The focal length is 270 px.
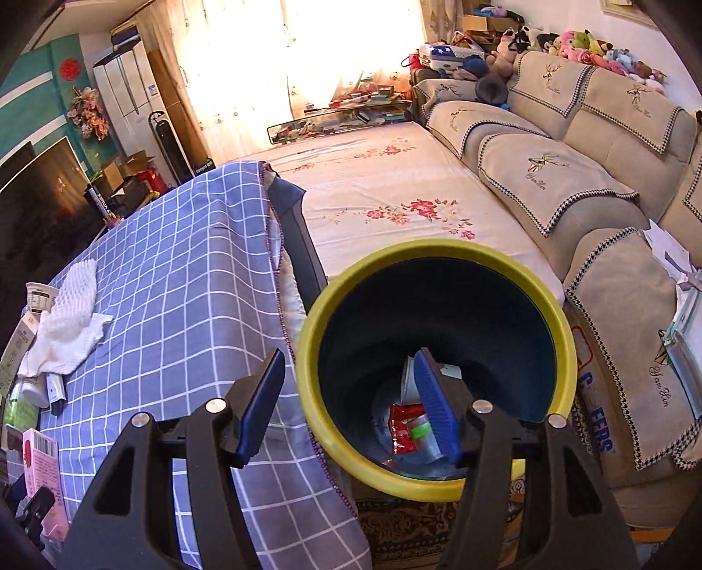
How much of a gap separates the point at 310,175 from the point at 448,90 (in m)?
1.151

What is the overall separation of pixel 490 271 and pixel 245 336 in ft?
0.755

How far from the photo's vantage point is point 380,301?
27.5 cm

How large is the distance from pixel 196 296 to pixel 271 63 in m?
2.641

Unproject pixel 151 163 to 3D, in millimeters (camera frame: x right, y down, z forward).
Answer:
(-1704, -1065, 1685)

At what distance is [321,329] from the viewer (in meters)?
0.226

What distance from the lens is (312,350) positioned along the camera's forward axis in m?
0.210

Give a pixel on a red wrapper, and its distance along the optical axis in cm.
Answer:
[402, 428], 35.6 cm

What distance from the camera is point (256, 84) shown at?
189.1 cm

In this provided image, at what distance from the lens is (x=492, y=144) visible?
3.162 ft

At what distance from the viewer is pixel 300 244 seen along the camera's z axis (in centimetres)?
51.0

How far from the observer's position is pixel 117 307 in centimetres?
21.6

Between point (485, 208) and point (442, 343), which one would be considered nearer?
point (442, 343)

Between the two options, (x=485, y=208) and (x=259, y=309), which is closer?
(x=259, y=309)

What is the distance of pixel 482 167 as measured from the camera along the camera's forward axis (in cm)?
106.2

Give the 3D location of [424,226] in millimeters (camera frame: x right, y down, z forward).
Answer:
(298, -240, 1017)

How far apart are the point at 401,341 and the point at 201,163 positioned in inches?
107.14

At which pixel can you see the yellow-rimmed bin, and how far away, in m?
(566, 350), 0.159 m

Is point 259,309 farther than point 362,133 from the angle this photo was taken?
No
